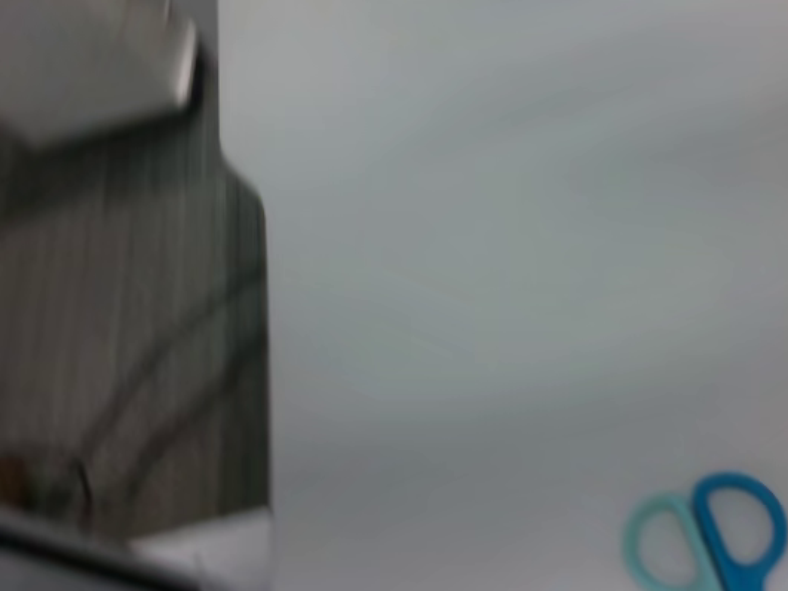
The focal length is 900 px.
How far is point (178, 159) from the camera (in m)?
1.598
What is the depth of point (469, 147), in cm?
41.6
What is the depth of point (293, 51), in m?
0.491
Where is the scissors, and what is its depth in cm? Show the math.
Location: (723, 578)
Endpoints: (624, 536), (787, 536)
Size in the image = 787 - 624 = 163 px
Actual size ≈ 5.2 cm
Distance = focal length · actual size / size in the image = 900 · 5.2 / 163 = 28.7 cm
